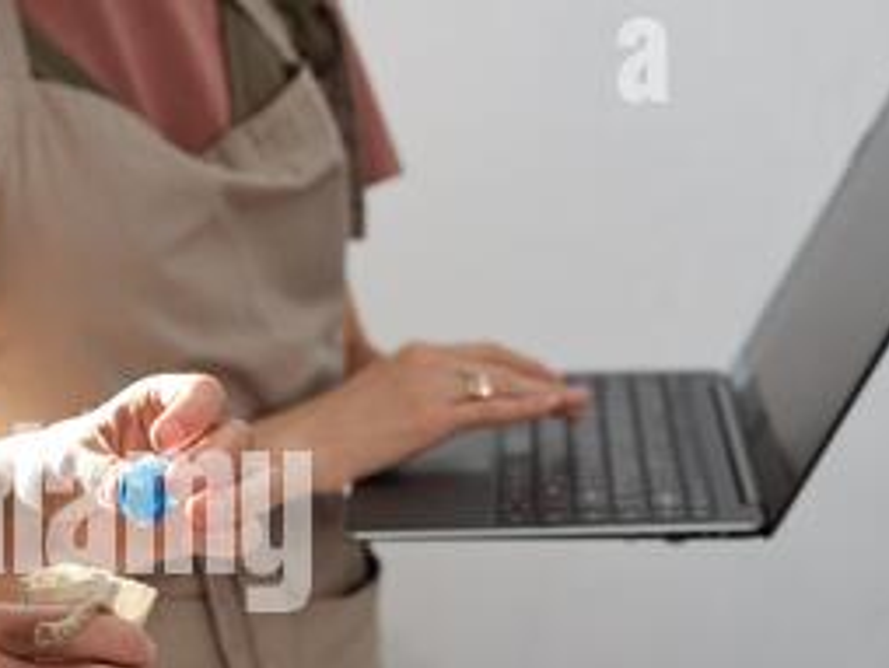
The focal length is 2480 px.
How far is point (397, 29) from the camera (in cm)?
135.6
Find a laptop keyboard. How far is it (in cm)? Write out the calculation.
Position in the image: (617, 456)
Edge pixels: (502, 491), (719, 428)
Size in pixels = √((719 - 502)² + (491 - 428)²) = 226 px
Actual size ≈ 11.2 cm
Distance = focal length × actual size / size in pixels = 2480 × 11.2 / 226 = 122.9 cm
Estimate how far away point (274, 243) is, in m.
1.29
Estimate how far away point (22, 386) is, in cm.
116.1
